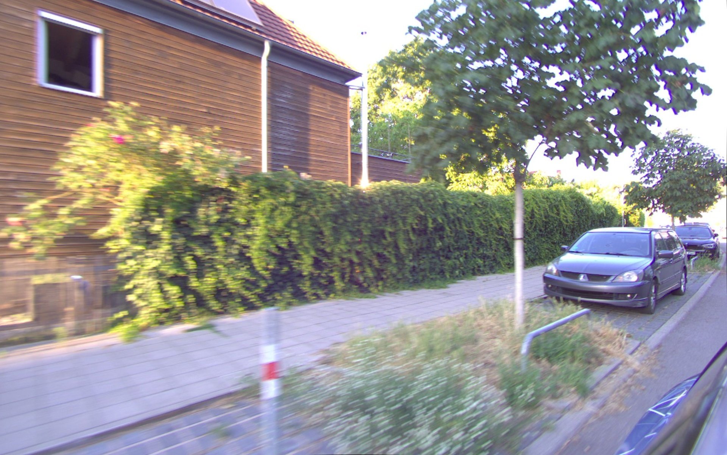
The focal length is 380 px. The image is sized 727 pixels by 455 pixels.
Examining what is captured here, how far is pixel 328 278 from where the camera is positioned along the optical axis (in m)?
7.43

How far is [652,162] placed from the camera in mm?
12857

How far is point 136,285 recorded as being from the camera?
5.27m

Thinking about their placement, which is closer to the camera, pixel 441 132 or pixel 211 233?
pixel 441 132

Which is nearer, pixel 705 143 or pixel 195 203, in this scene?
pixel 195 203

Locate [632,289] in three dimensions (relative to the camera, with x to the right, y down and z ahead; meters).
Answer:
(4.44, 1.02, 6.09)

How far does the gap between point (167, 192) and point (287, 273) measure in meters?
2.38

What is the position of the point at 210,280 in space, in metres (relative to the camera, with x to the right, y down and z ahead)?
(-2.24, 0.84, 5.69)

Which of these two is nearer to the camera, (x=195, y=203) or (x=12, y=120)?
(x=195, y=203)

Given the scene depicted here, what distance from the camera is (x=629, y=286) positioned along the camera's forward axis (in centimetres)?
612

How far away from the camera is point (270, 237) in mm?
6406

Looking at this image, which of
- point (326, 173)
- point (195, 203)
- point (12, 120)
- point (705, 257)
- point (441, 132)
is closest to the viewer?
point (441, 132)

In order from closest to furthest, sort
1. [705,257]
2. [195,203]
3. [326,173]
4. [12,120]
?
[195,203] < [12,120] < [326,173] < [705,257]

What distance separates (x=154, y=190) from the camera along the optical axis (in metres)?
5.48

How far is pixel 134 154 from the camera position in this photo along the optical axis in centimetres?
550

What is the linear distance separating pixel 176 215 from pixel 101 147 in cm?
130

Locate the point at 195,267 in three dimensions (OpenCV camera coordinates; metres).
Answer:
(-2.51, 0.65, 5.78)

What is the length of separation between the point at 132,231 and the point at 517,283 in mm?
8166

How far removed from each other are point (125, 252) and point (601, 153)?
6.31 m

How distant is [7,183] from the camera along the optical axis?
20.9 feet

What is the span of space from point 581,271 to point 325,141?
720 cm

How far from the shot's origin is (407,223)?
8.48 metres

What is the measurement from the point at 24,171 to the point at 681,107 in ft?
31.9
